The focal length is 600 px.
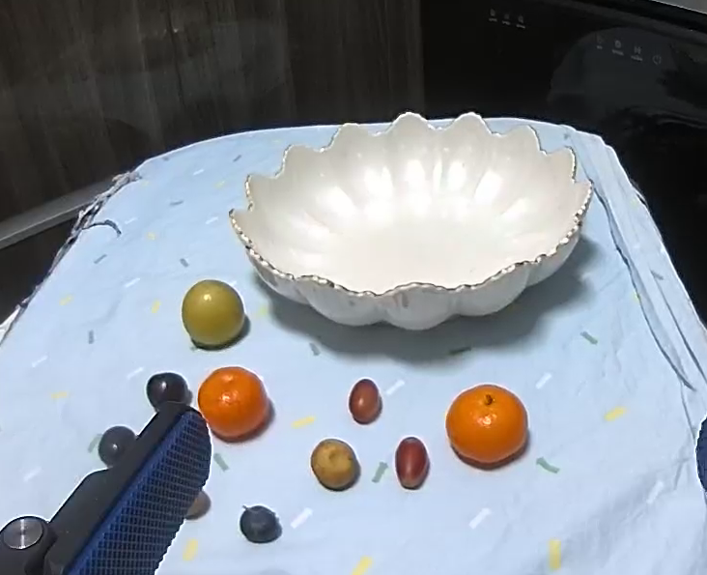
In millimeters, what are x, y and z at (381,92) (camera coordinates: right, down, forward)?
(44, -336, 991)

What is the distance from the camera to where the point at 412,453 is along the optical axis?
1.074 feet

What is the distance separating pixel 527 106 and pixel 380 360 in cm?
53.0

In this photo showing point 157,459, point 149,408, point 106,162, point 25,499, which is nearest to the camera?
point 157,459

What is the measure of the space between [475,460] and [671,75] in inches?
19.13

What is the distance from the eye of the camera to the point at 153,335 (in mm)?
461

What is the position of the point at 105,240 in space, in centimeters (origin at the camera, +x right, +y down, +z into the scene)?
(-25.8, -4.3, 57.9)

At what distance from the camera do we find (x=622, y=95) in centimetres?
62.8

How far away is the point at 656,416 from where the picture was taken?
0.325 metres

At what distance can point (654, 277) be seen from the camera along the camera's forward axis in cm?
43.0

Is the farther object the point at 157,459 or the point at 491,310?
the point at 491,310

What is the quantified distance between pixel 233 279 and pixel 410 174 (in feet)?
0.662

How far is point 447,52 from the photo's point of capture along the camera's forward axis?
881mm

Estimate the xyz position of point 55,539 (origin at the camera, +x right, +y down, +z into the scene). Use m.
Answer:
(-0.044, 0.037, 0.073)

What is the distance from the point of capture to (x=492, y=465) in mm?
326

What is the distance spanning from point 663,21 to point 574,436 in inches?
18.58

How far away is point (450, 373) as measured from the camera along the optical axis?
39.2 centimetres

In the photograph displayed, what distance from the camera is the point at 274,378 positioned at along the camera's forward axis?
1.346 feet

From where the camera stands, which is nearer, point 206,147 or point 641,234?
point 641,234

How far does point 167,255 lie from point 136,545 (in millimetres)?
492

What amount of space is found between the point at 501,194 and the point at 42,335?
43.2 centimetres

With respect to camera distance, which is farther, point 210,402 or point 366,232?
point 366,232

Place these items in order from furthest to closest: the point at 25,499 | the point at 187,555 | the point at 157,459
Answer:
the point at 25,499 → the point at 187,555 → the point at 157,459
